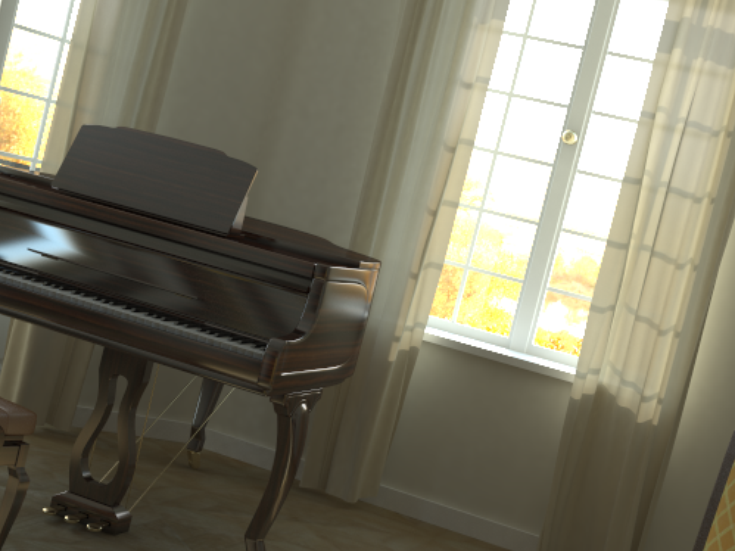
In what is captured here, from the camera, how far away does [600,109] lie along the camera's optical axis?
6.23 m

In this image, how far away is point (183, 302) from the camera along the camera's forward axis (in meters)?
4.39

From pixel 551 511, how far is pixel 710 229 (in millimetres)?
1408

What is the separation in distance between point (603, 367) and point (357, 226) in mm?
1287

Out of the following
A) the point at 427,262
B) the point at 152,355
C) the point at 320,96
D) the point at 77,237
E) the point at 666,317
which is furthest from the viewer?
the point at 320,96

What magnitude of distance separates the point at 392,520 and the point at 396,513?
0.54 feet

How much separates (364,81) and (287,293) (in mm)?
2242

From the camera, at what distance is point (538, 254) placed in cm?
628

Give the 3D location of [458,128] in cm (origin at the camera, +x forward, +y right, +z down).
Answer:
(586, 41, -66)

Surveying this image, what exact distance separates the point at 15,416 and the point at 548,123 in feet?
11.1

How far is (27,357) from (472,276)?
214 centimetres

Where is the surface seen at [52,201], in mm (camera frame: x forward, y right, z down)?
(4569, -1102, -260)

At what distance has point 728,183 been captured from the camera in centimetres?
560

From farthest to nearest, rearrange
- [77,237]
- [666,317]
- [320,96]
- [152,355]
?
[320,96]
[666,317]
[77,237]
[152,355]

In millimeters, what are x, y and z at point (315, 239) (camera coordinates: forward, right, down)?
(5404, -213, -149)

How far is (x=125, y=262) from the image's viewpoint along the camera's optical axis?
176 inches

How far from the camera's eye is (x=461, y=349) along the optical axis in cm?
604

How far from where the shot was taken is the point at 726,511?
294 centimetres

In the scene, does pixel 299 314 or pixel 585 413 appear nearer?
pixel 299 314

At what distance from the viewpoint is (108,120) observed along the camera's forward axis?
595 centimetres

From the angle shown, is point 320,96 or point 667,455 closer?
point 667,455

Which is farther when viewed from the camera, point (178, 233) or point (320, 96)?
point (320, 96)

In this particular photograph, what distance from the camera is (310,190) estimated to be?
250 inches
